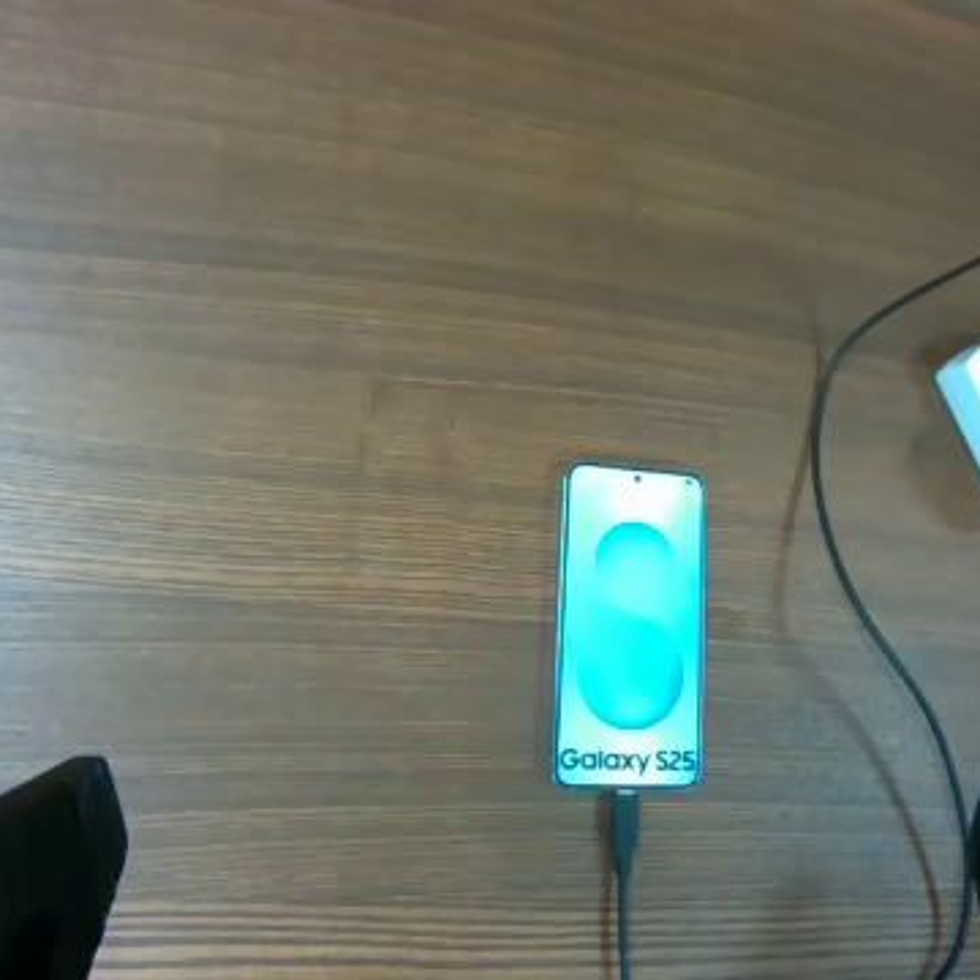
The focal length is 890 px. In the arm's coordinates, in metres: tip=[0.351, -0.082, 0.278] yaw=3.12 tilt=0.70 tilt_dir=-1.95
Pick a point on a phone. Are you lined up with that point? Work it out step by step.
Phone: at (630, 611)
Going straight down, the gripper lands at: (352, 700)
Error right in the picture: about 0.122 m
Error up in the picture: about 0.041 m
Picture right, in the arm's axes = (cos(yaw), sin(yaw)) = (cos(3.12), sin(3.12)) = (-1.000, 0.022)
Picture up, in the arm's axes = (-sin(yaw), cos(yaw)) = (-0.022, -1.000)
Move = error right * picture right + error up * picture up = 0.122 * (-1.000, 0.022) + 0.041 * (-0.022, -1.000) = (-0.123, -0.038) m
New position = tip + move = (0.351, -0.082) + (-0.123, -0.038) = (0.228, -0.120) m
Distance to move = sqrt((-0.123)^2 + (-0.038)^2) = 0.129 m
Lined up (within 0.02 m)? 0.129 >= 0.02, so no
